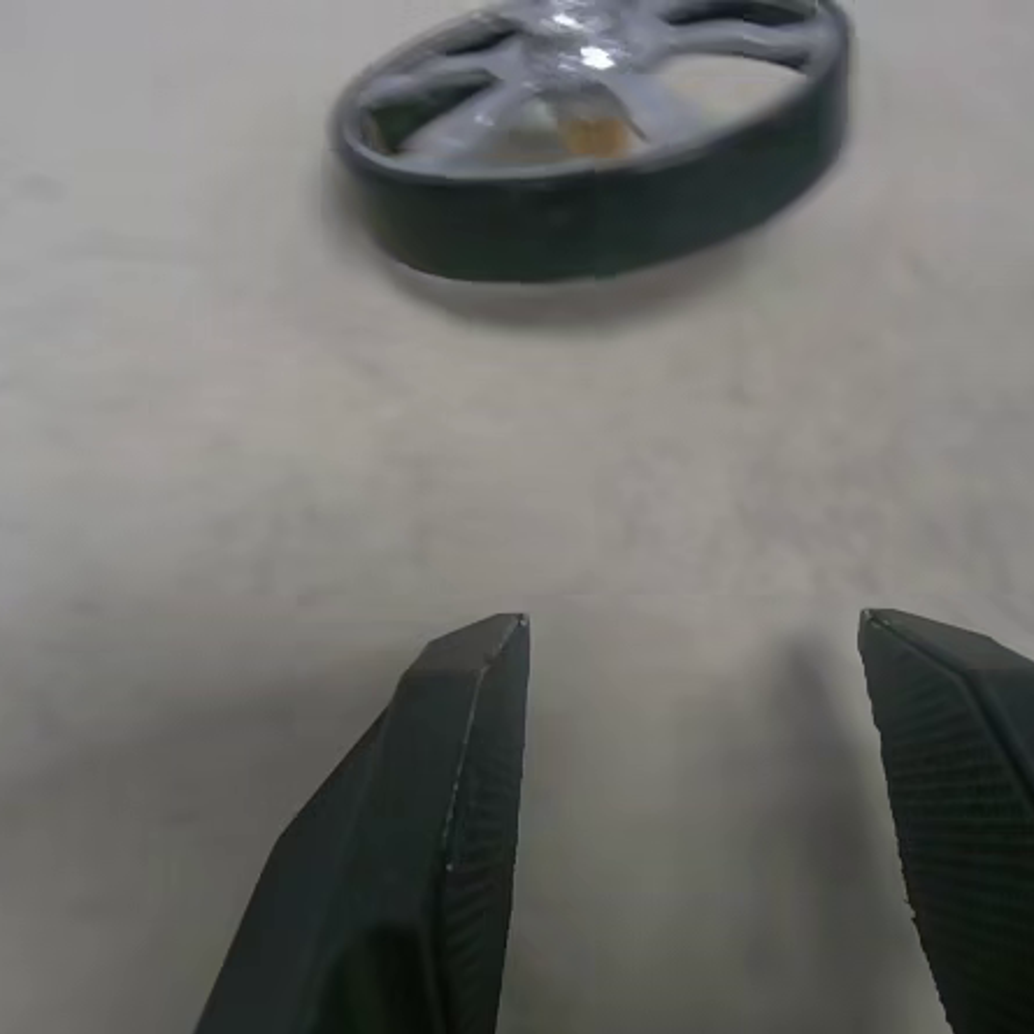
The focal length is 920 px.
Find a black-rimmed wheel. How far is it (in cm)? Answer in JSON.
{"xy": [649, 184], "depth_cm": 13.2}
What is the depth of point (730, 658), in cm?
11.8
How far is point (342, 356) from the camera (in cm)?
15.4
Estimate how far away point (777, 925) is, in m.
0.097
